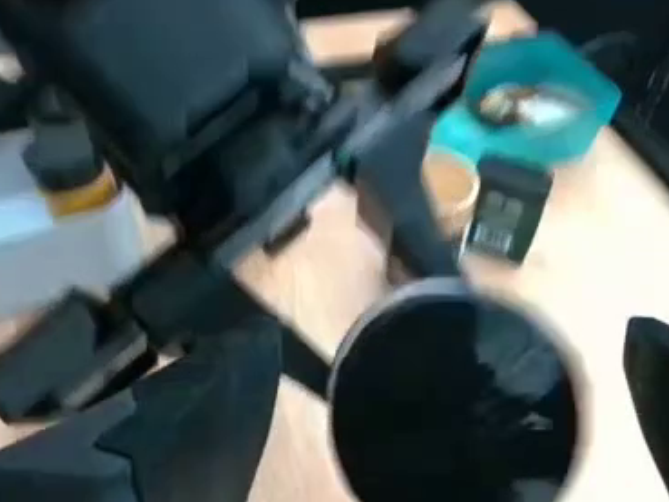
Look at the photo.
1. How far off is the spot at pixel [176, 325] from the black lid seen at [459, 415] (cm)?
9 centimeters
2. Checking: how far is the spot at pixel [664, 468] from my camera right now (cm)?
9 centimeters
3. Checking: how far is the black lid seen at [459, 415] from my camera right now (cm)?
10 centimeters
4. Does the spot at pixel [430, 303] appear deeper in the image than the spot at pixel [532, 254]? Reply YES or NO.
NO
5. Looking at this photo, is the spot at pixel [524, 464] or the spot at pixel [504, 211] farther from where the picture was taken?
the spot at pixel [504, 211]
